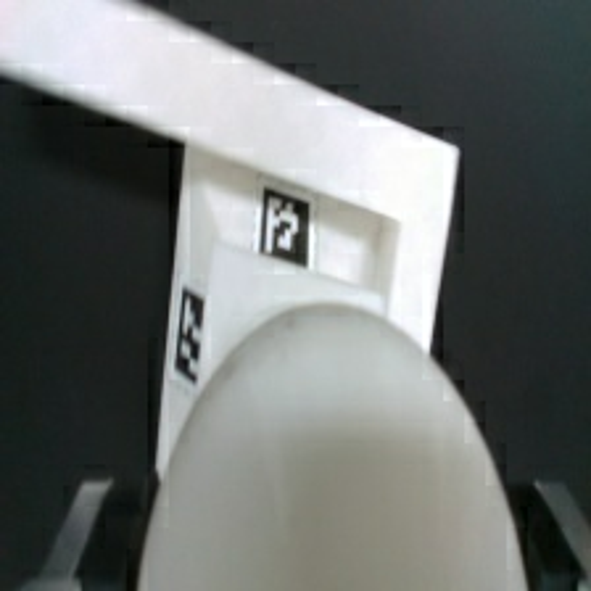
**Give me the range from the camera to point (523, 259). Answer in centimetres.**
Somewhere near 21 cm.

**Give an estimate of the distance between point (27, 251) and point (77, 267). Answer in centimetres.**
Around 2 cm.

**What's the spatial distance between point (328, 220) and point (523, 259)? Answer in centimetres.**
11 cm or so.

